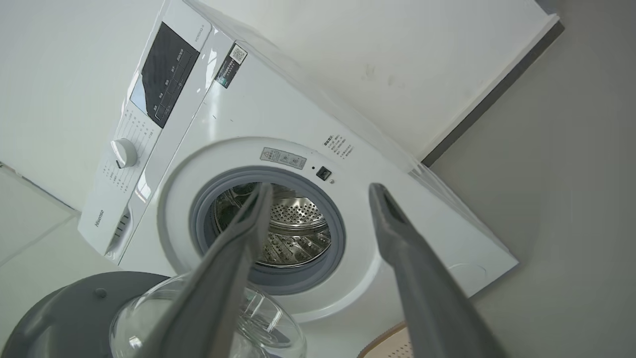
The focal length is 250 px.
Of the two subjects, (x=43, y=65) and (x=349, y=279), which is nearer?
(x=349, y=279)

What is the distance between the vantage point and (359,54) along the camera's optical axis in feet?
2.938

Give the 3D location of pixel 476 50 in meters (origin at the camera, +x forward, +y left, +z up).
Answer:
(0.857, -0.578, 0.454)

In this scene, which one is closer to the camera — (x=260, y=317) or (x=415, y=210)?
(x=260, y=317)

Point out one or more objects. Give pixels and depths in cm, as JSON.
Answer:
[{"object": "machine", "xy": [278, 114], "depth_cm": 41.2}]

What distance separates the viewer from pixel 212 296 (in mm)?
65

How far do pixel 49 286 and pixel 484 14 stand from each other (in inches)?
75.64

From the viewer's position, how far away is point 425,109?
95.2 centimetres

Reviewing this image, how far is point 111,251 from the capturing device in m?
0.586

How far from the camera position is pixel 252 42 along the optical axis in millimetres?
465

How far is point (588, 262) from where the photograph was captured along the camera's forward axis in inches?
17.20

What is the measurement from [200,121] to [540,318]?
0.742 meters

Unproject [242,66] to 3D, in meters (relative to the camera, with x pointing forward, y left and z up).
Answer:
(0.388, 0.116, 0.177)

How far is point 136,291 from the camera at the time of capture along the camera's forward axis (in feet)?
1.236

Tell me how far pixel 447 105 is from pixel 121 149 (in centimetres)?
102.7

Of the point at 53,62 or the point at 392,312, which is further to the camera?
the point at 53,62

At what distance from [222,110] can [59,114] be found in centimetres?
120.7

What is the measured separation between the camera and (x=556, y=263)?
483mm
